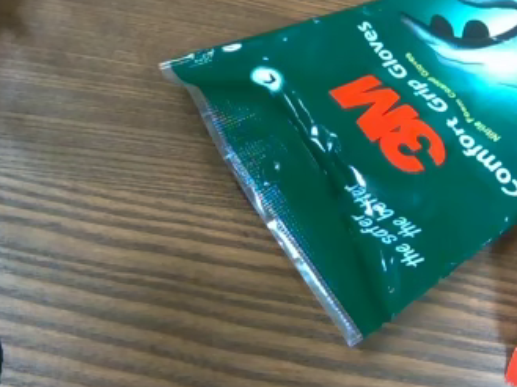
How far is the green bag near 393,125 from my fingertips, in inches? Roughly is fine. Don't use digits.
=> Six inches
